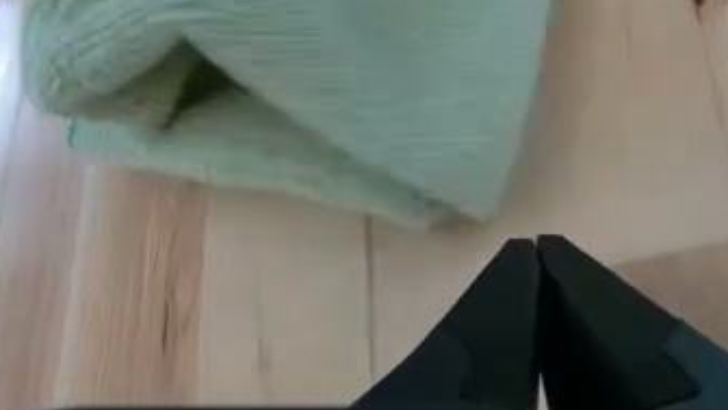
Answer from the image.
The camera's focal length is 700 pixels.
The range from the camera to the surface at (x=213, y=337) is 16 centimeters.
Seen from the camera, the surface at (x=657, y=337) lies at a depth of 7 centimeters.
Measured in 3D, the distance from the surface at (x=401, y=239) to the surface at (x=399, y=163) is 2 centimeters.
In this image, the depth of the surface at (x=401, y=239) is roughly 14 centimeters.
